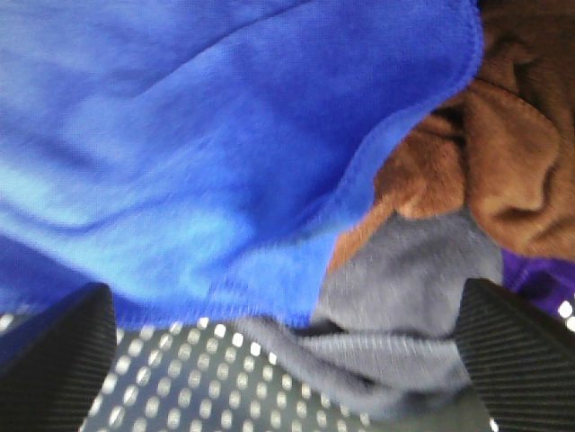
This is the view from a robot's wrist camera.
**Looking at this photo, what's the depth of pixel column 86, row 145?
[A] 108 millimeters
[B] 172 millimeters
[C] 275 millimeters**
[B] 172 millimeters

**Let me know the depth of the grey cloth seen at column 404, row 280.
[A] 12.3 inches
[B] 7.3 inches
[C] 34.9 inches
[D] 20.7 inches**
[B] 7.3 inches

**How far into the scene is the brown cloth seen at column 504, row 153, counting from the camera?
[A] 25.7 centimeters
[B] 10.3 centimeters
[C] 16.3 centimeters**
[C] 16.3 centimeters

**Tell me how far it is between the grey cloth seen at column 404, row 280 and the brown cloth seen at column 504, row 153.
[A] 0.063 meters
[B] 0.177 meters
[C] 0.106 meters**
[A] 0.063 meters

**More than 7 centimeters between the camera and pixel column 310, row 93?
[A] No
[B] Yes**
[B] Yes

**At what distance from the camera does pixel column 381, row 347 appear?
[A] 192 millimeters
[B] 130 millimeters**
[A] 192 millimeters

